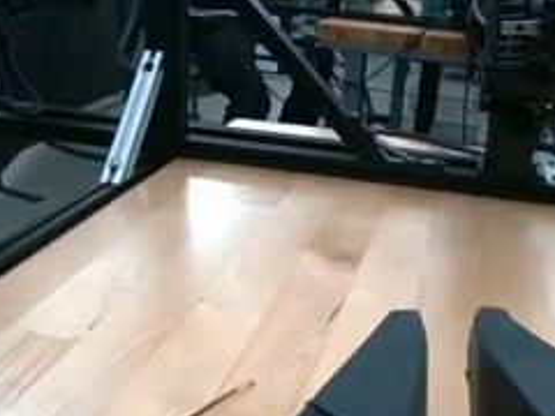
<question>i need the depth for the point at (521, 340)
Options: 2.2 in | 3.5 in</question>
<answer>3.5 in</answer>
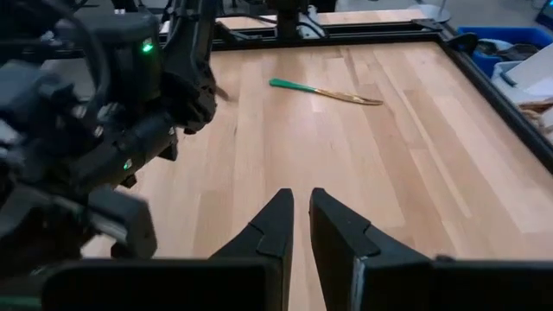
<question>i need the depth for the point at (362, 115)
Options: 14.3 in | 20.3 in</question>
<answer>20.3 in</answer>
